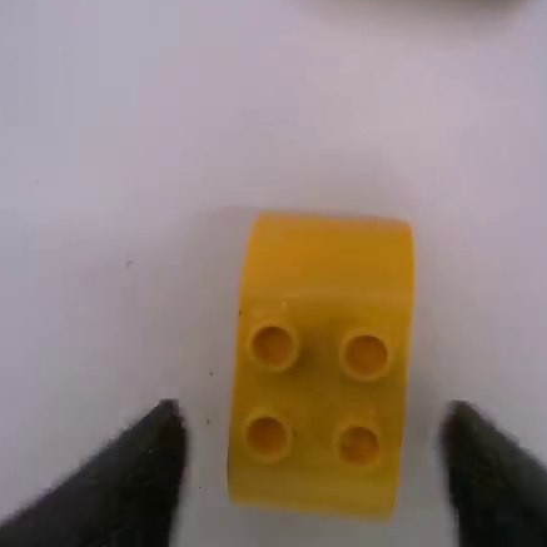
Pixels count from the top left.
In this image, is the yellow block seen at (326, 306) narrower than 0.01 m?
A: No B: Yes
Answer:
A
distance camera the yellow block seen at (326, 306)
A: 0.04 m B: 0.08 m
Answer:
B
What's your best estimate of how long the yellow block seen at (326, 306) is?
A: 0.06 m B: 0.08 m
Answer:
A
